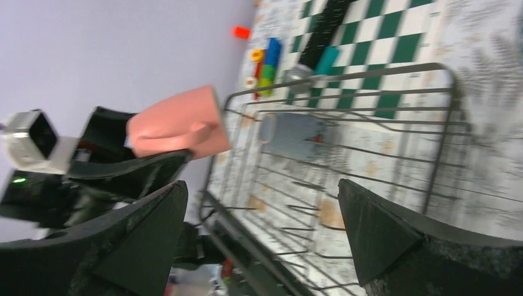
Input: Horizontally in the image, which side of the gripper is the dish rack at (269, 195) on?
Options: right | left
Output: right
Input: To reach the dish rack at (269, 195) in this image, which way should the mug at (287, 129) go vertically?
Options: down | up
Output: down
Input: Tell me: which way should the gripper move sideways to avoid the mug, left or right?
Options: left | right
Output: left
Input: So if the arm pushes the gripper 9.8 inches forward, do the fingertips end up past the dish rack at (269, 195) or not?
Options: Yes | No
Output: Yes
